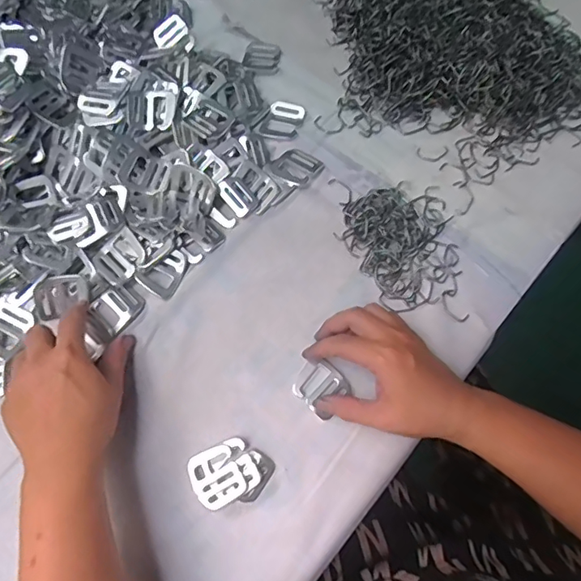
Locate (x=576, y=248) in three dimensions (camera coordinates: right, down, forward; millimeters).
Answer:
(689, -102, 1209)

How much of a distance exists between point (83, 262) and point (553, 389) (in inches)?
45.79

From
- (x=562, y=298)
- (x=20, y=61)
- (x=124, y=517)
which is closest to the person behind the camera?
(x=124, y=517)

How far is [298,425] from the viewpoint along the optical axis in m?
0.415

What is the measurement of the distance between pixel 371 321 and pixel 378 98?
0.262m

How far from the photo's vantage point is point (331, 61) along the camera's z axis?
557 mm

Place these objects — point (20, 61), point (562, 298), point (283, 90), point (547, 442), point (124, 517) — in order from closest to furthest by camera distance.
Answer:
point (547, 442) < point (124, 517) < point (20, 61) < point (283, 90) < point (562, 298)

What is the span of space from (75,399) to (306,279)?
216mm

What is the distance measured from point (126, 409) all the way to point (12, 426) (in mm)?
86

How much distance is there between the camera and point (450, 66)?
0.511 metres

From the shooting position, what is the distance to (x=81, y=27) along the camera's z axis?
1.721 ft

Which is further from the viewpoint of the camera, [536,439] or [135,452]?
[135,452]

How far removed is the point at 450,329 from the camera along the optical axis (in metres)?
0.440

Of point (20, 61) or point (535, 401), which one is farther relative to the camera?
point (535, 401)

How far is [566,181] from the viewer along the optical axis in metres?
0.499

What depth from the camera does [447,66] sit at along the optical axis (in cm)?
51.2

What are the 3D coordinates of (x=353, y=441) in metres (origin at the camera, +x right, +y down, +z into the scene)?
(0.050, 0.119, 0.399)

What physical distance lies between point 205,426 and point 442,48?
0.440 metres

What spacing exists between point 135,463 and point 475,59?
49.3cm

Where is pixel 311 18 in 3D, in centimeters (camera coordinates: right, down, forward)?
(2.5, -31.8, 58.7)

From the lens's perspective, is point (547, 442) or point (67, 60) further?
point (67, 60)

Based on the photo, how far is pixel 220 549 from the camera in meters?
0.386

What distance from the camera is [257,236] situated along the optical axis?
479mm
